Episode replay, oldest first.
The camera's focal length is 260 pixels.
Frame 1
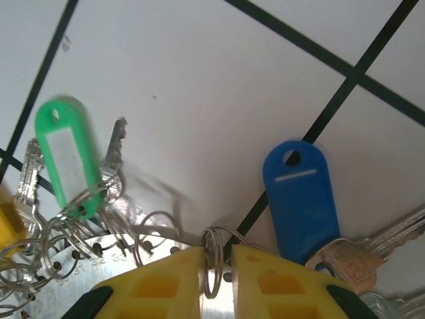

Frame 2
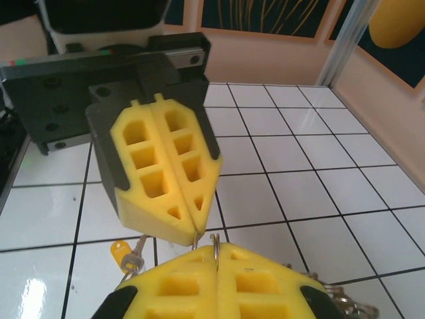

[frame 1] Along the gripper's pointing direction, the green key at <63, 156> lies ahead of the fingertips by 2.8 cm.
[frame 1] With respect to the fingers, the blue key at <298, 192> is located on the right.
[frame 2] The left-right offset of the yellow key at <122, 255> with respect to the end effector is 11.6 cm to the left.
